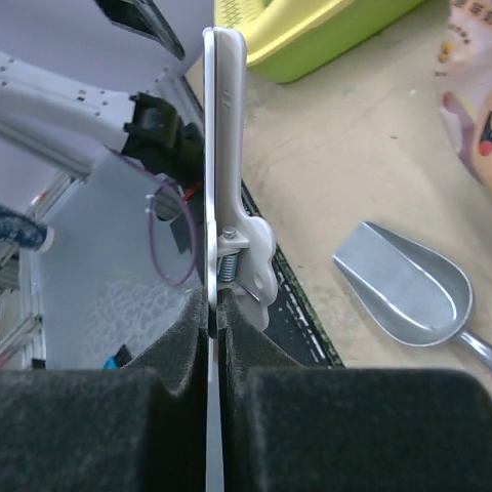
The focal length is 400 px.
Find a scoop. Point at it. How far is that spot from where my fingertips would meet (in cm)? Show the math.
Where the fingertips would meet: pixel (213, 294), depth ≈ 15.0 cm
Scoop: pixel (418, 296), depth ≈ 37.6 cm
Forward = object depth − fingertip depth = 37.6 − 15.0 = 22.6 cm
Right of the fingertips ≈ 19.1 cm
Down from the fingertips ≈ 2.7 cm
Distance = √(forward² + right² + down²) = √(22.6² + 19.1² + 2.7²) = 29.7 cm
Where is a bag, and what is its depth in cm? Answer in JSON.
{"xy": [487, 72], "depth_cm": 29.2}
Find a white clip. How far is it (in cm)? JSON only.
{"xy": [245, 246], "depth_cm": 13.6}
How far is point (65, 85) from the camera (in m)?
0.494
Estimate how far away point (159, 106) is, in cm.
54.4
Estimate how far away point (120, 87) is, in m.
0.813
